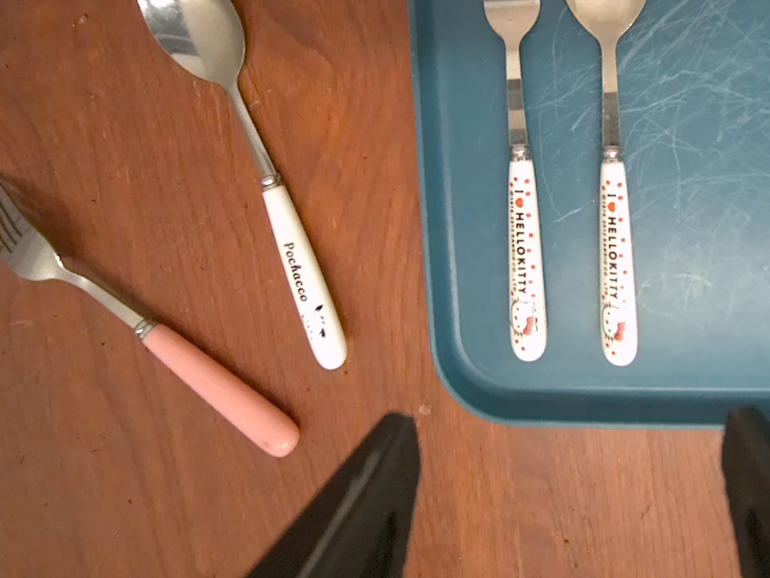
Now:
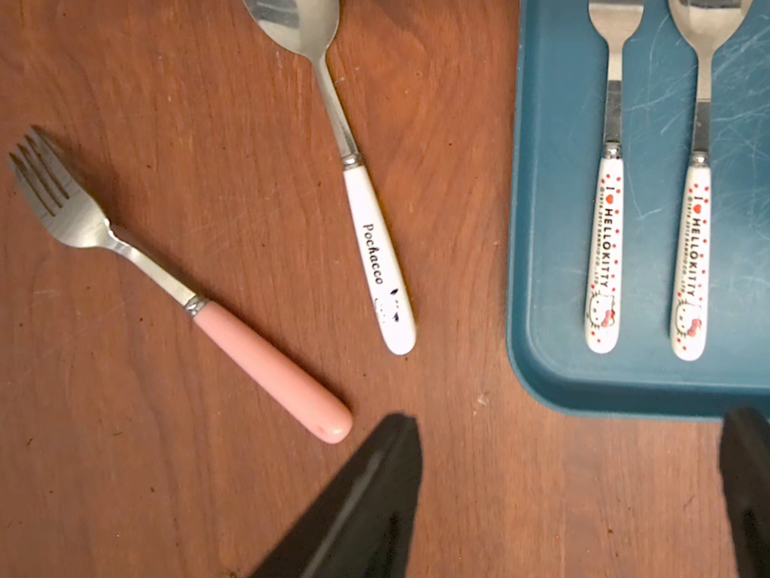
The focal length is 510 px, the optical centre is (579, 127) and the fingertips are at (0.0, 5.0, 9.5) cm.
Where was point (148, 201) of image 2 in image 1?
[97, 233]
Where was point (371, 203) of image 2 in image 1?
[291, 222]
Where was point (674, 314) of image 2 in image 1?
[601, 318]
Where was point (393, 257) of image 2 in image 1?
[317, 274]
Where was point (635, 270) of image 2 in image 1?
[560, 273]
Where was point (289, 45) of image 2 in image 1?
[201, 74]
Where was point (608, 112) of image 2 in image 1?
[510, 113]
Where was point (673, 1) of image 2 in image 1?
out of view
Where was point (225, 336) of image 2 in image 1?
[173, 356]
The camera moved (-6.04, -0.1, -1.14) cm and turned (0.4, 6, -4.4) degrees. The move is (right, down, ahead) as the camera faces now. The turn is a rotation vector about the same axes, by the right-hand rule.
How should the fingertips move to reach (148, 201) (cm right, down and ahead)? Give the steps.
In image 1: (97, 233)
Lens distortion: small
Without the rotation = (97, 233) rotated by (-0.4, -6, 4.4) degrees = (-25, 205)
Parallax in x = -25 - 148 = -173 px
Pixels from centre = -25 - 579 = -604 px
Depth = (focal length · move right - pixels from centre · move ahead) / parallax = (510 · (-6.04) - (-604) · (-1.14)) / (-173) = (-3080.4 - 688.56) / (-173) = -3768.96 / (-173) = 21.8 cm
Right of the camera ≈ -18.5 cm
Down from the camera ≈ 3.0 cm
Offset = (right, down, depth) - fingertips = (-18.5, 3.0, 21.8) - (0.0, 5.0, 9.5) = (-18.5, -2.0, 12.3) cm
Between the fingers? no
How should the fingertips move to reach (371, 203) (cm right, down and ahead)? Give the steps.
In image 1: (291, 222)
Lens distortion: small
Without the rotation = (291, 222) rotated by (-0.4, -6, 4.4) degrees = (208, 206)
Parallax in x = 208 - 371 = -163 px
Pixels from centre = 208 - 579 = -371 px
Depth = (focal length · move right - pixels from centre · move ahead) / parallax = (510 · (-6.04) - (-371) · (-1.14)) / (-163) = (-3080.4 - 422.94) / (-163) = -3503.34 / (-163) = 21.5 cm
Right of the camera ≈ -8.8 cm
Down from the camera ≈ 3.0 cm
Offset = (right, down, depth) - fingertips = (-8.8, 3.0, 21.5) - (0.0, 5.0, 9.5) = (-8.8, -2.0, 12.0) cm
Between the fingers? no
